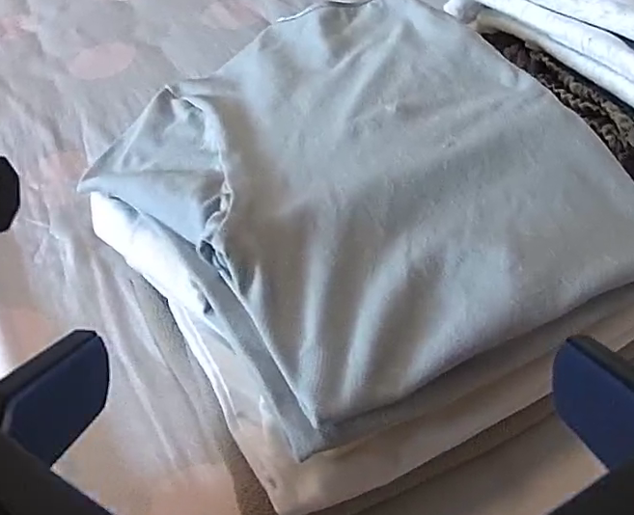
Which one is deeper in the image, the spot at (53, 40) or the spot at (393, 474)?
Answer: the spot at (53, 40)
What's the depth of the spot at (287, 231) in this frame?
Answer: 327 millimetres
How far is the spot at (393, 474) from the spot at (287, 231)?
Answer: 119 millimetres
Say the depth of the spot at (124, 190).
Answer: 378 millimetres
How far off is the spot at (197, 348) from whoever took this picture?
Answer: 361 millimetres
